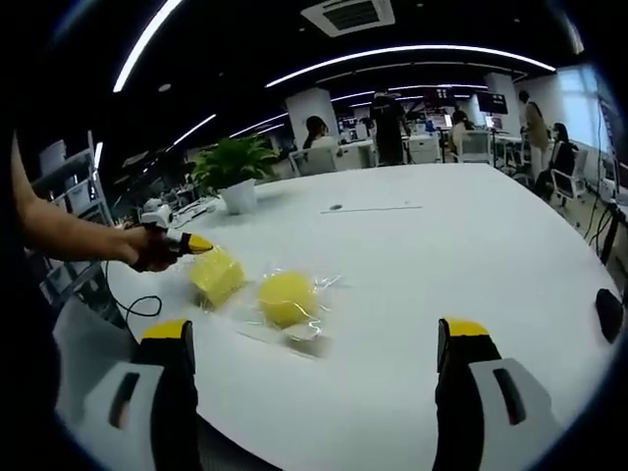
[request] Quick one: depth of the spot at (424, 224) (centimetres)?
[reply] 41 cm.
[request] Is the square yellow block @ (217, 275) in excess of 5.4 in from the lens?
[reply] Yes.
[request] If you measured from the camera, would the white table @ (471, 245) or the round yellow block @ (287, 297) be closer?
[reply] The round yellow block.
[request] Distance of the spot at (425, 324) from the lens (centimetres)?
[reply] 20 cm.
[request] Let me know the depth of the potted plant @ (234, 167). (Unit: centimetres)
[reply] 75 cm.
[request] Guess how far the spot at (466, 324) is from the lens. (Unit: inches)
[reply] 3 in.
